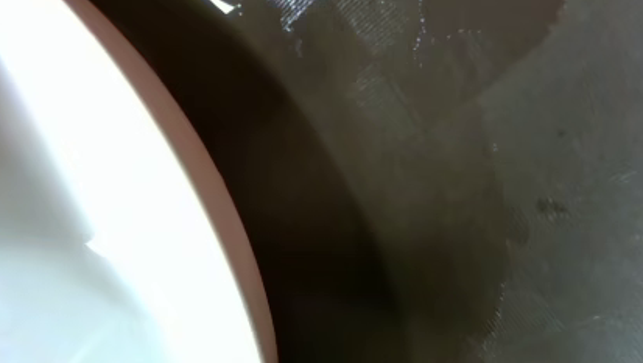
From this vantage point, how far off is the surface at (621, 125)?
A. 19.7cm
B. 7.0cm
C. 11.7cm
B. 7.0cm
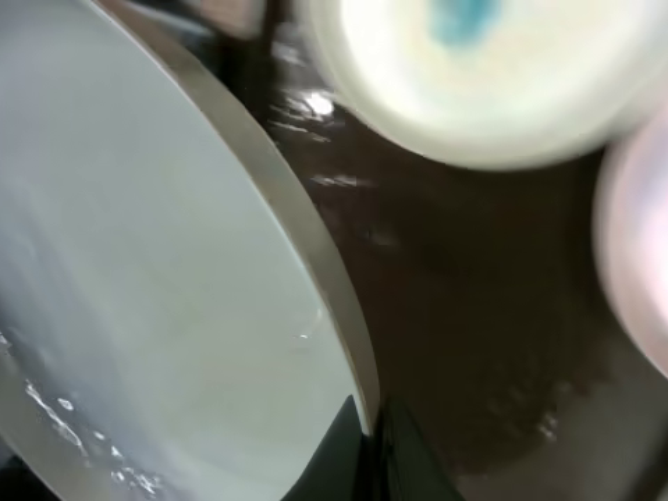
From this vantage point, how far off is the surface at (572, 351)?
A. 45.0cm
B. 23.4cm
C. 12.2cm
B. 23.4cm
